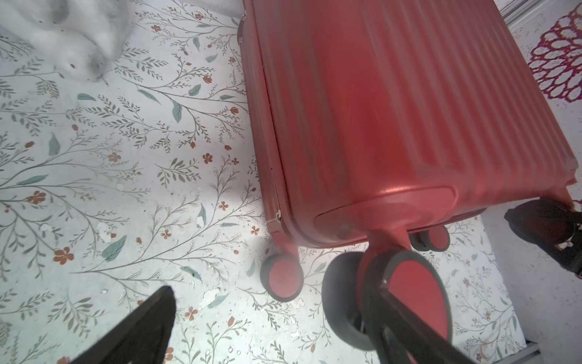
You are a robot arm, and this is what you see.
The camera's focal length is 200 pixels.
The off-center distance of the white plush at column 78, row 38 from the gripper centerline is 24.9 cm to the left.
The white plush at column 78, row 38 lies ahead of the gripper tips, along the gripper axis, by 24.2 cm.
